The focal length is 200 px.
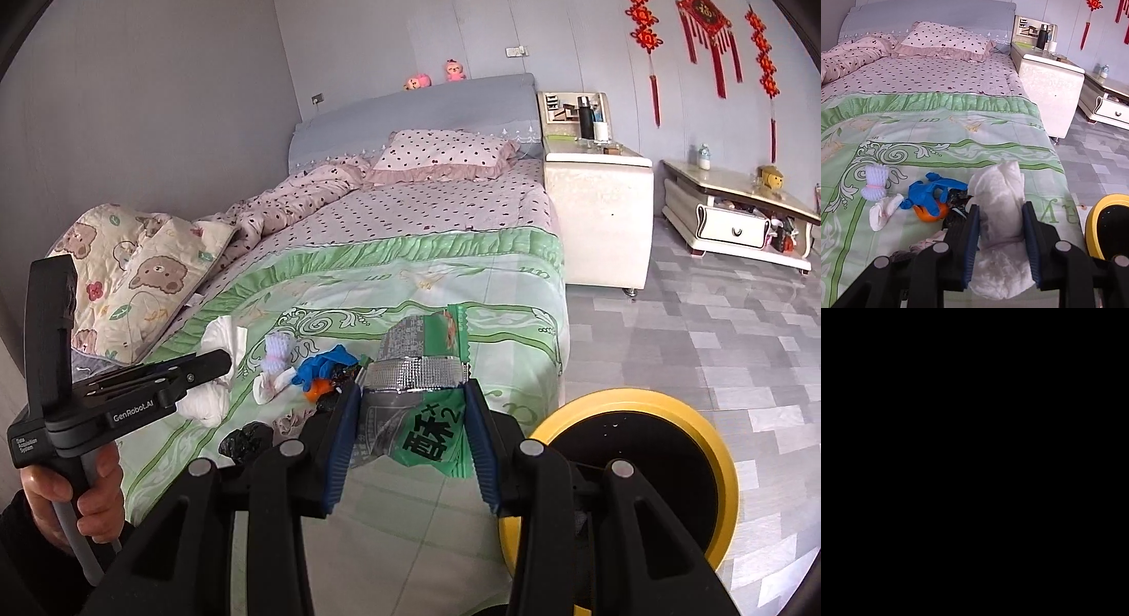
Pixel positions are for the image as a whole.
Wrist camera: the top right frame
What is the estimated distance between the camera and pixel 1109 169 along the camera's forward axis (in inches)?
49.74

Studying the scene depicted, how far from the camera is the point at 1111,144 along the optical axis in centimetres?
157.2

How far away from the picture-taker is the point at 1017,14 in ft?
5.90

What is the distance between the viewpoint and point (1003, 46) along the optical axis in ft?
5.60

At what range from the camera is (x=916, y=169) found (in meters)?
0.45

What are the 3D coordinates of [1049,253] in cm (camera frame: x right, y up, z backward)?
(3.0, -4.2, -7.1)

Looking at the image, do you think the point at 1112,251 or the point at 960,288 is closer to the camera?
the point at 960,288

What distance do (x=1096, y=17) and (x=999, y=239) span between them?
107.04 inches

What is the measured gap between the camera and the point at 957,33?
1485mm

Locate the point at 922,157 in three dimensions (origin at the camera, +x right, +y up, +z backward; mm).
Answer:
(-132, -9, -487)

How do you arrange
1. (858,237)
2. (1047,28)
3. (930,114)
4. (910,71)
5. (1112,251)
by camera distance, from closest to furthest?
(858,237) → (1112,251) → (930,114) → (910,71) → (1047,28)

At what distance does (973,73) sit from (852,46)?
45.60 inches

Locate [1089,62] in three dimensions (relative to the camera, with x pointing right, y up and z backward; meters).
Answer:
(1.425, 1.199, -2.033)

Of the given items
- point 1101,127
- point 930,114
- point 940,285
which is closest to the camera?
point 940,285

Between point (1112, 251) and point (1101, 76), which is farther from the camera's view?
point (1101, 76)

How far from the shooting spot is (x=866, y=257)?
0.27 metres

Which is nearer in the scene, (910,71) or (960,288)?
(960,288)

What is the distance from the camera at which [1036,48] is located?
164.8 centimetres

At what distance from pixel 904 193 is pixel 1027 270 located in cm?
35.4

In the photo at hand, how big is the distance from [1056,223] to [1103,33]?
259.5 cm

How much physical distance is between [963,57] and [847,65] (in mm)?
891

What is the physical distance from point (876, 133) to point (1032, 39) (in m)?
1.84

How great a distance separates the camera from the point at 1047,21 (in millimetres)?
1806
